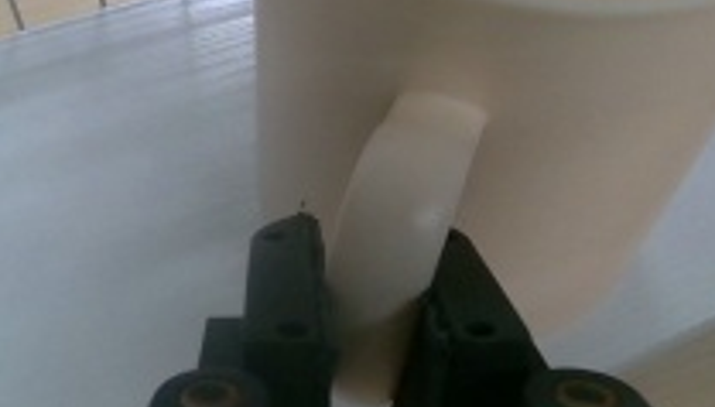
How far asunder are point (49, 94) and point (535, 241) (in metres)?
0.14

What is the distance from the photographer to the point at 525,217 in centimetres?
10.7

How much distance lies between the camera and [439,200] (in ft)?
0.27

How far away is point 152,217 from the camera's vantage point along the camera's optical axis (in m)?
0.17

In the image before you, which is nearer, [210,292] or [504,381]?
[504,381]

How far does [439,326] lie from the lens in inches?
3.25

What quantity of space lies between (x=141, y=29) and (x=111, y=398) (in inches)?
4.49

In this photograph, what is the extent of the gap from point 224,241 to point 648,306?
3.77 inches

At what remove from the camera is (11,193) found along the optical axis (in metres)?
0.17

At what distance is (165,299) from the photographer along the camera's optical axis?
6.33 inches

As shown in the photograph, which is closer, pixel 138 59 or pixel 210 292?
pixel 210 292

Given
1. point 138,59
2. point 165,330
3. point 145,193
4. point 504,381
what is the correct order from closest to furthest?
1. point 504,381
2. point 165,330
3. point 145,193
4. point 138,59

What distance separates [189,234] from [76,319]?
0.03 metres

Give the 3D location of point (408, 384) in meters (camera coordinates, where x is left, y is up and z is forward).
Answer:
(-0.006, -0.022, 0.090)

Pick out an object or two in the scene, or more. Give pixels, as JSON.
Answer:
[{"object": "mug", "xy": [545, 42]}]

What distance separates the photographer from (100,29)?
0.696ft

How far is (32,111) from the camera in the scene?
0.625 ft

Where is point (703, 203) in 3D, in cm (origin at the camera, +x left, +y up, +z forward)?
(-8.3, 0.0, 19.0)
